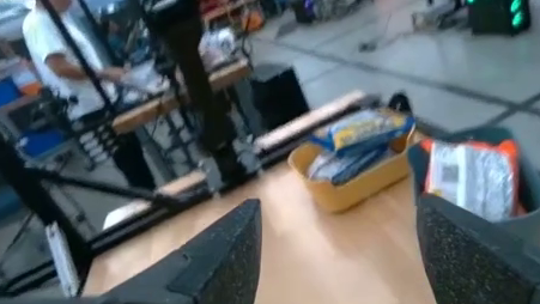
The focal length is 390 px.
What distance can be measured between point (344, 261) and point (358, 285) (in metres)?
0.051

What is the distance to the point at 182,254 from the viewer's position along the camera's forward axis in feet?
0.252

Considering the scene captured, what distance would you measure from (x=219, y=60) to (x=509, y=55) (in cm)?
220.8

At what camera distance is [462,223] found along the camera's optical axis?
0.080 m

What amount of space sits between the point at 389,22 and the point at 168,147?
137.24 inches

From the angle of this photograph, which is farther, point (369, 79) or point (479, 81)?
point (369, 79)

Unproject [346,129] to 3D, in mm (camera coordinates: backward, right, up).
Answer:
(-637, 128, 37)

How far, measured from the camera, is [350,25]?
5.288 meters

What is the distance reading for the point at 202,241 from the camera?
82mm

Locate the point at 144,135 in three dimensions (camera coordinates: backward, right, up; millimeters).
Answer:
(-2326, -728, 95)

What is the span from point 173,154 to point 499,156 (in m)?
2.381

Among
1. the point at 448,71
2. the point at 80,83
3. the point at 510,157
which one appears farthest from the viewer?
the point at 448,71

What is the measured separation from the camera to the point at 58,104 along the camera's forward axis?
7.405ft

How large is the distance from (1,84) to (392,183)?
4518 mm

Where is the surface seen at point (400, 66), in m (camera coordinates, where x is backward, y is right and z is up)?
(-3.552, 1.224, 0.802)

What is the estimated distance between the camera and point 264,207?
2.472ft

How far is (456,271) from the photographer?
0.076m

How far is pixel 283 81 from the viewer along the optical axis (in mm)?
2724

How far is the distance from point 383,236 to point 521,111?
6.857 feet

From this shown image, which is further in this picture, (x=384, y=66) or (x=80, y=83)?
(x=384, y=66)

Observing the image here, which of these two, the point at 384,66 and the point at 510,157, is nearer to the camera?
the point at 510,157

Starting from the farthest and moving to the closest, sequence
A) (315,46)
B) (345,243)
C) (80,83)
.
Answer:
(315,46) → (80,83) → (345,243)

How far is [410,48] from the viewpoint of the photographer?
3.906 metres
